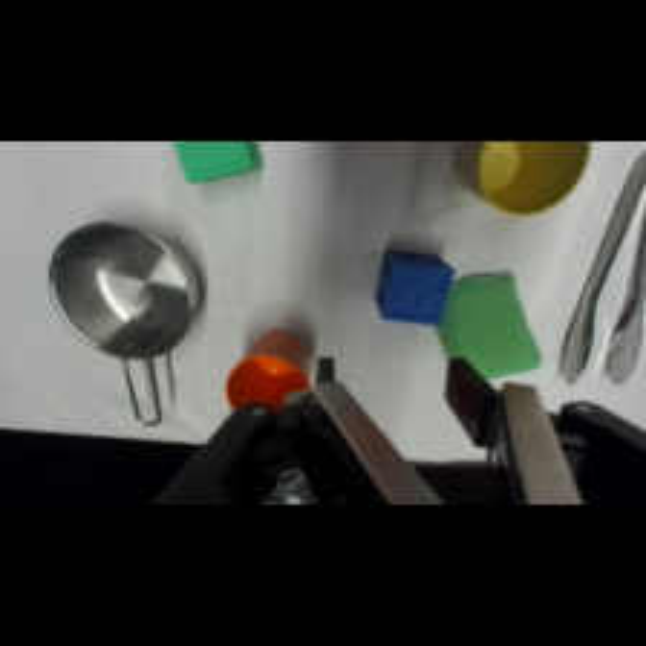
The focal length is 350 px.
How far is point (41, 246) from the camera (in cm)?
36.1
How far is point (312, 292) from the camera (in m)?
0.375
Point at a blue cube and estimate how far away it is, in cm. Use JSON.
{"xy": [413, 286], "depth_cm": 32.0}
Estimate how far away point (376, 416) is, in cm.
43.3
